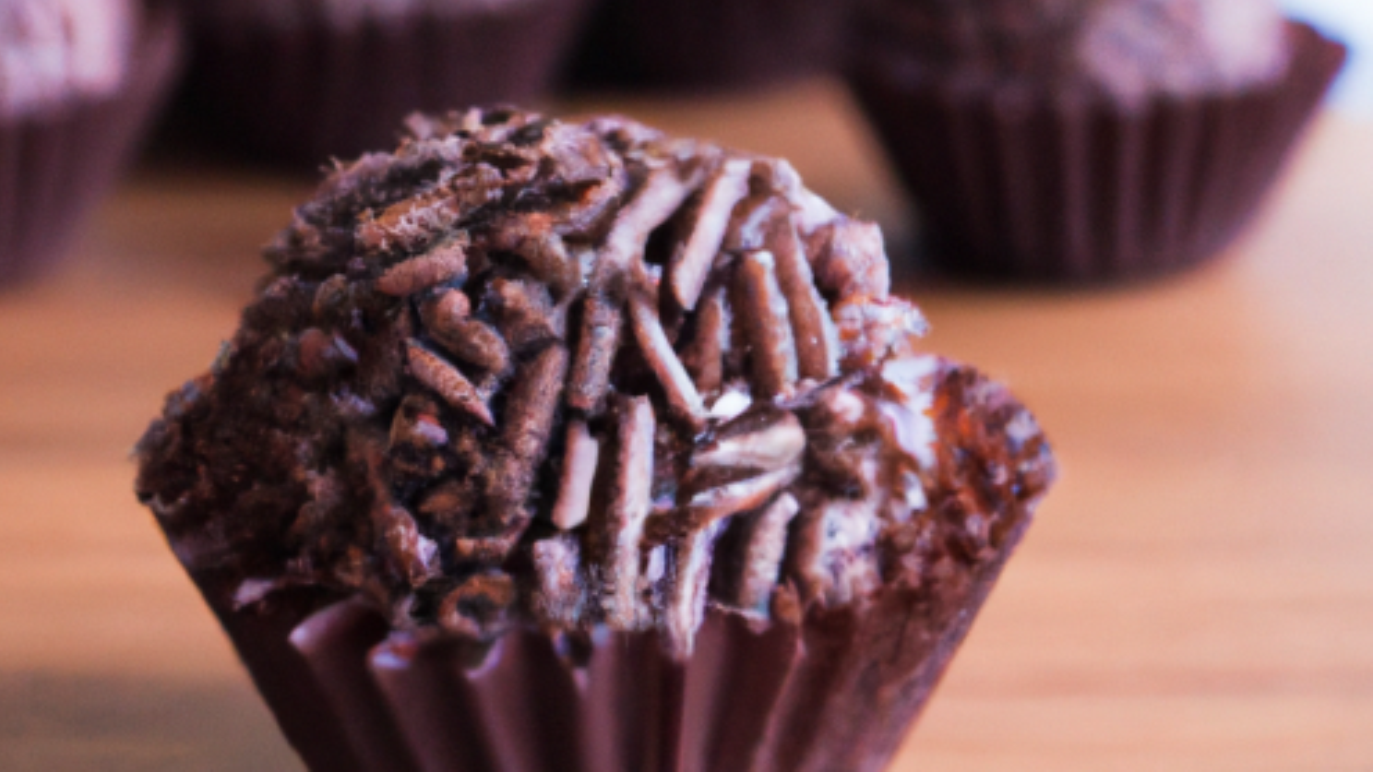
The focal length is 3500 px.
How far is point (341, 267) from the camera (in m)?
0.190
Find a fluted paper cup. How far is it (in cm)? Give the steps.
Location: (1094, 167)
Edge pixels: (906, 184), (1288, 150)
Apparent size = sqrt((1288 - 906)^2 + (184 - 150)^2) = 384 px
True size: about 3.0 cm
Distance from the camera = focal length * true size / apparent size = 3500 * 3.0 / 384 = 27.3 cm
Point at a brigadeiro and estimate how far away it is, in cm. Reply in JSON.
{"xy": [1083, 51], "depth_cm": 26.5}
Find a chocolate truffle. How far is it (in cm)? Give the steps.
Location: (588, 408)
Edge pixels: (181, 391), (1044, 441)
Apparent size = sqrt((1044 - 181)^2 + (441 - 391)^2) = 864 px
True size: about 4.6 cm
Distance from the camera = focal length * true size / apparent size = 3500 * 4.6 / 864 = 18.6 cm
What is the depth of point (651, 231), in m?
0.187
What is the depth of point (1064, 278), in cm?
27.2
